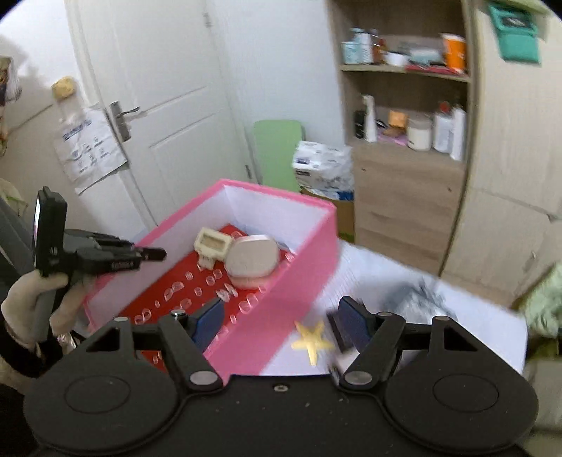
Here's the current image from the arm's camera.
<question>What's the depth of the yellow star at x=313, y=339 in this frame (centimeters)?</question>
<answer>27.8cm</answer>
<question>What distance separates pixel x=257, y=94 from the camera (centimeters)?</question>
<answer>135.2cm</answer>
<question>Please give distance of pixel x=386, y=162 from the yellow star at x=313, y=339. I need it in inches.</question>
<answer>31.5in</answer>
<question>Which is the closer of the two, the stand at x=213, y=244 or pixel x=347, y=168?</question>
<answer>the stand at x=213, y=244</answer>
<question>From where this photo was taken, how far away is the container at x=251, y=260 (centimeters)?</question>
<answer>34.4cm</answer>
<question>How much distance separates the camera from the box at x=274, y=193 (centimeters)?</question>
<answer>35.1cm</answer>
